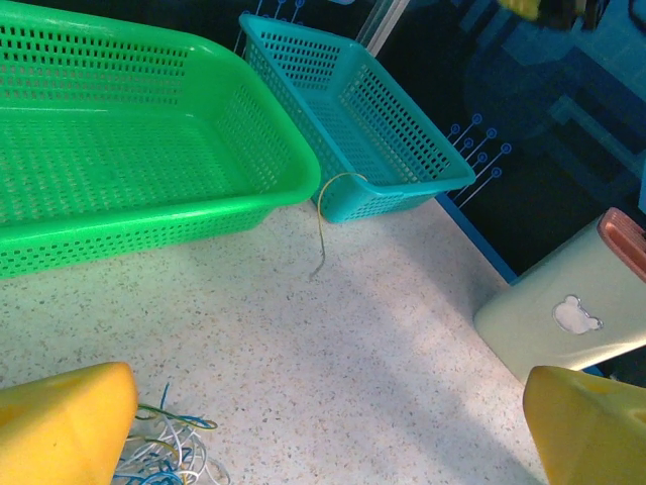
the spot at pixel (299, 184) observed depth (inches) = 16
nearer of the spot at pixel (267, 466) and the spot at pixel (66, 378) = spot at pixel (66, 378)
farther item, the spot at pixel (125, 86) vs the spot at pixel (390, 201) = spot at pixel (390, 201)
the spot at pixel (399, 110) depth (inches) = 26
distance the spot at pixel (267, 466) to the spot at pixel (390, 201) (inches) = 13
